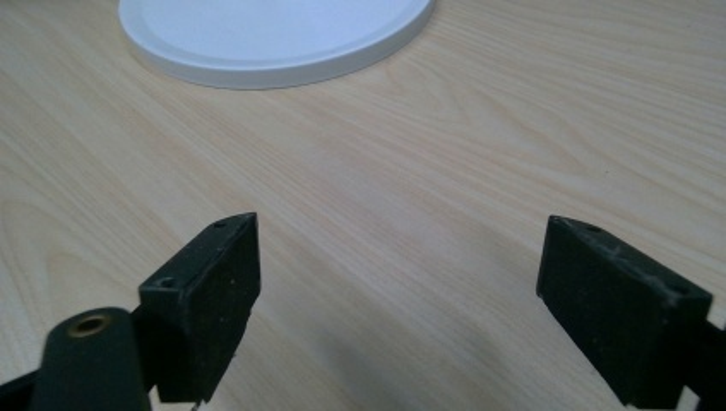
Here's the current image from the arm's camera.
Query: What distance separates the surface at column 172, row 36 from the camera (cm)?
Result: 21.5
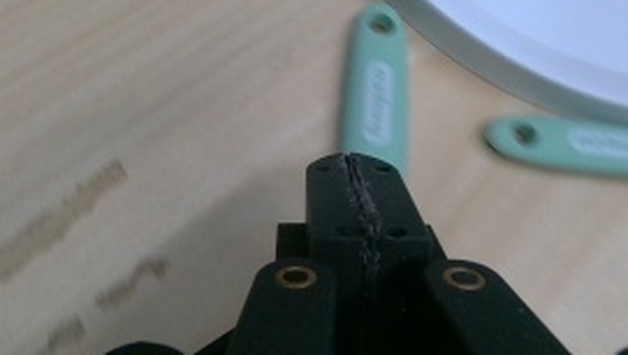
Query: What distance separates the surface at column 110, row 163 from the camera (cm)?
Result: 12.8
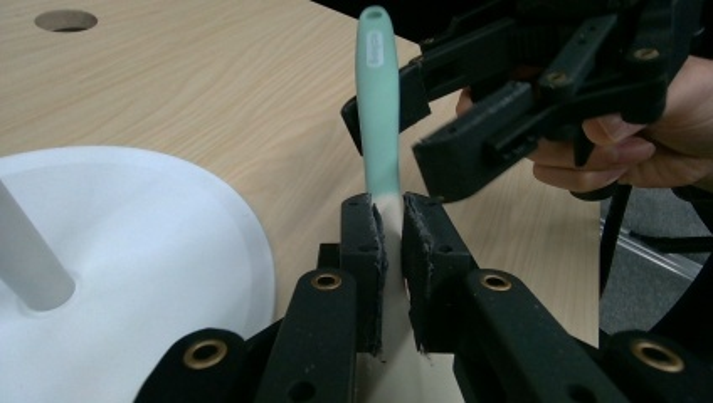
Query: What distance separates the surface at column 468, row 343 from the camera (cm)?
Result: 7.4
